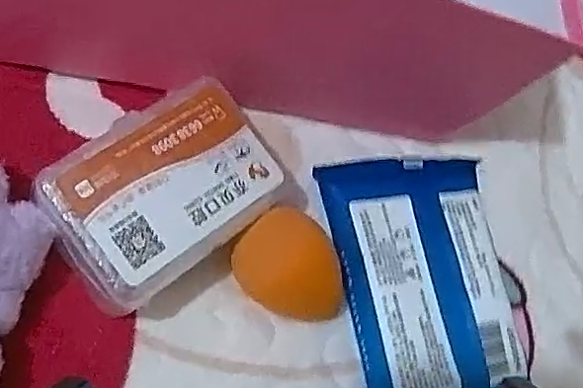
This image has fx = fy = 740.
Operator: If a reach ended at the orange egg-shaped sponge instead of the blue packet located at (418, 299), which way must the arm go to fix it, right or left?
Robot: right
Operator: Counting pixel columns from the left edge, does the orange egg-shaped sponge sit in a higher-numbered column than the blue packet located at (418, 299)?
Robot: no
Operator: Which would leave less of the scene visible when the robot holds it up to its camera, the blue packet located at (418, 299) or the orange egg-shaped sponge?
Robot: the blue packet
Operator: At the same range, which of the orange egg-shaped sponge or the blue packet located at (418, 299) would return fewer points to a depth camera?
Robot: the orange egg-shaped sponge
